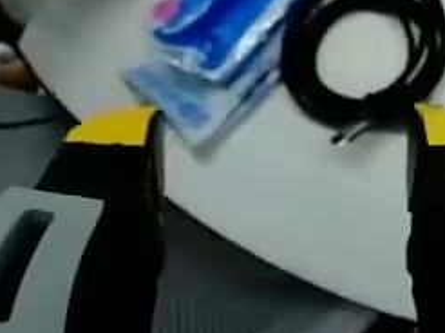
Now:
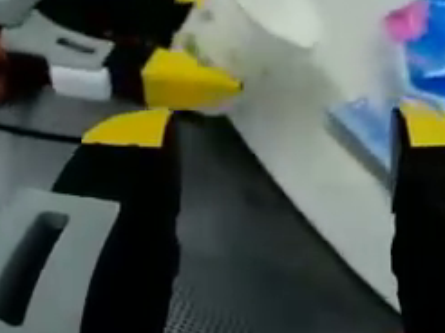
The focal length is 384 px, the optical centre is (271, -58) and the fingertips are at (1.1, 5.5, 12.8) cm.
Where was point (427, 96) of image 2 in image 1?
[176, 49]
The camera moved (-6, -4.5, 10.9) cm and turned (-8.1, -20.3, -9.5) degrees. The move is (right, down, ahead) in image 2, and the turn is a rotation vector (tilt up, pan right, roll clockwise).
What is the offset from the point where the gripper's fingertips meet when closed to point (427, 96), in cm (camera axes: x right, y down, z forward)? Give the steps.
In image 1: (176, 49)
Lens distortion: too large to triangulate
Depth by eye ≈ 16.5 cm
Right of the camera ≈ 7.6 cm
Down from the camera ≈ 7.5 cm
Offset = (right, down, depth) - fingertips = (7.6, 7.5, 16.5) - (1.1, 5.5, 12.8) = (6.5, 2.0, 3.7) cm
Is that point where the fingertips would close? no
